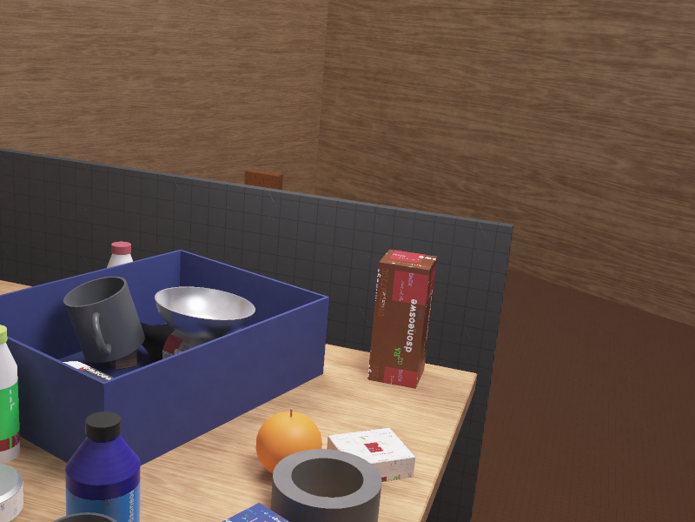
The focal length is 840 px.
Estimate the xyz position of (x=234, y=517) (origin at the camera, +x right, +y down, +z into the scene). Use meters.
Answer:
(-0.111, 0.250, 0.821)

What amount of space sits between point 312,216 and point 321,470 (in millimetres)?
617

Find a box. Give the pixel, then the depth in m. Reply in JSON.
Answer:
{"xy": [401, 317], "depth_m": 1.190}

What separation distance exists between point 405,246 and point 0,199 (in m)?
0.808

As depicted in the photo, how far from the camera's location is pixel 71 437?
3.076ft

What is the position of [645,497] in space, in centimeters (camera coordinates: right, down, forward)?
(91.3, 72.2, 257.3)

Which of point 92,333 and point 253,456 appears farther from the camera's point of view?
point 92,333

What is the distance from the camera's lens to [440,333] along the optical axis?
1443mm

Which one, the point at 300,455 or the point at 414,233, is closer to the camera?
the point at 300,455

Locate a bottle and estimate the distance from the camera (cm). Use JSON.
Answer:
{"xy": [104, 472], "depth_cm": 73.5}

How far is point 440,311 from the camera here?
143.2 centimetres

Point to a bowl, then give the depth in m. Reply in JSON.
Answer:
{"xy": [203, 307], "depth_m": 1.233}

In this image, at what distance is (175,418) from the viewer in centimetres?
98.9

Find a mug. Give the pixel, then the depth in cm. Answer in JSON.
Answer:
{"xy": [104, 319], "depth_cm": 112.2}

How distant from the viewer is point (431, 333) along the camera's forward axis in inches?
56.99

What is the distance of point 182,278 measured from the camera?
4.484ft

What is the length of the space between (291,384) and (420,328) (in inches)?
7.80

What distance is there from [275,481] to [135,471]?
0.538 feet

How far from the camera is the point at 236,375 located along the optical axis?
3.502 feet

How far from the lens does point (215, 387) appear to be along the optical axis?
1039mm

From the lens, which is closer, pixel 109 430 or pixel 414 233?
pixel 109 430
